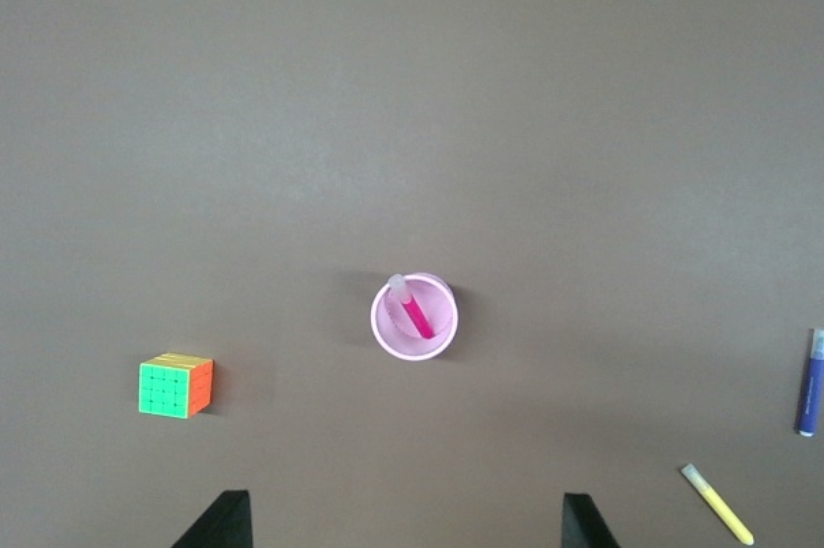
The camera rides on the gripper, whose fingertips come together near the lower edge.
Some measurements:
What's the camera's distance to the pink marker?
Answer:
About 53.4 centimetres.
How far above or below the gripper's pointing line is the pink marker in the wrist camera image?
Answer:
7.0 centimetres up.
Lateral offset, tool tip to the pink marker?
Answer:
3.2 centimetres left.
